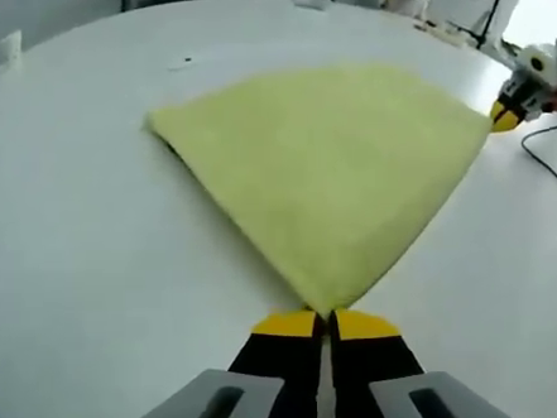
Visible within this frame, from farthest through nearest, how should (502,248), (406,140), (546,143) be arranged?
(546,143) > (406,140) > (502,248)

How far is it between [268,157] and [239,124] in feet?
0.154

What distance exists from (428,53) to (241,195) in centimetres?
72.8

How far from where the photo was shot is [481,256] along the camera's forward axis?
0.158 m

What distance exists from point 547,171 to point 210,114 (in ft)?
1.637

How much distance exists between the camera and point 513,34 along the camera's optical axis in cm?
277.7

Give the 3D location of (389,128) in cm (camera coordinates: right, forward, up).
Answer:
(10.7, 23.8, 7.9)

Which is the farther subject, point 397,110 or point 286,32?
point 286,32

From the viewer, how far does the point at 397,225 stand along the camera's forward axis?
0.165 m

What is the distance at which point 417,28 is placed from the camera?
955 mm

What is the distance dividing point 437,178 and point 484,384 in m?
0.173

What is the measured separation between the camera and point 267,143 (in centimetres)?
20.0

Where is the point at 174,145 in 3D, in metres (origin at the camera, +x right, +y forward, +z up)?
(-0.081, 0.191, 0.046)

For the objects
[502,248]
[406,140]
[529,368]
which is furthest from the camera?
[406,140]

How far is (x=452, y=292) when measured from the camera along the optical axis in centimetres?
13.9

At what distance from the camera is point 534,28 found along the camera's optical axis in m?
2.356

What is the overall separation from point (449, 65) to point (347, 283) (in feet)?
2.366

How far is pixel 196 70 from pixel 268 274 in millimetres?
268

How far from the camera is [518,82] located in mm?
248

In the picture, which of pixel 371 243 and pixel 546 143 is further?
pixel 546 143

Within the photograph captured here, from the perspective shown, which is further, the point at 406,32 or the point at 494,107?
the point at 406,32

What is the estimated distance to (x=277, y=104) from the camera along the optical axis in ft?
0.779

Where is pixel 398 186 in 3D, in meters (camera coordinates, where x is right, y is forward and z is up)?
(0.090, 0.187, 0.017)
